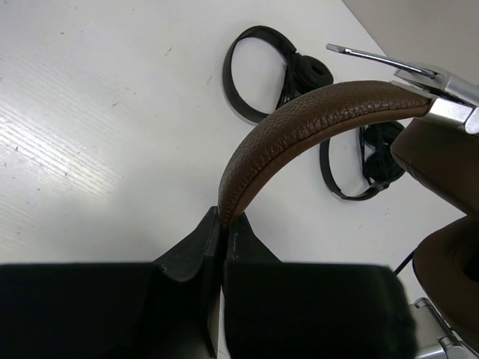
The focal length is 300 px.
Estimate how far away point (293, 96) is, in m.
0.422
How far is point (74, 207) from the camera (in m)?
0.321
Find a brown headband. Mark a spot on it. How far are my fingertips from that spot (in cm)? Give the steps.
Where the fingertips would meet: pixel (227, 215), depth ~ 14.9 cm
Brown headband: pixel (337, 108), depth ~ 9.7 cm
Ahead = object depth - fingertip depth = 9.7 - 14.9 = -5.2 cm
Right of the fingertips ~ 3.8 cm
Down from the fingertips ~ -4.1 cm
Total distance = sqrt(ahead**2 + right**2 + down**2) = sqrt((-5.2)**2 + 3.8**2 + (-4.1)**2) = 7.6 cm
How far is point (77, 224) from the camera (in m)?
0.322
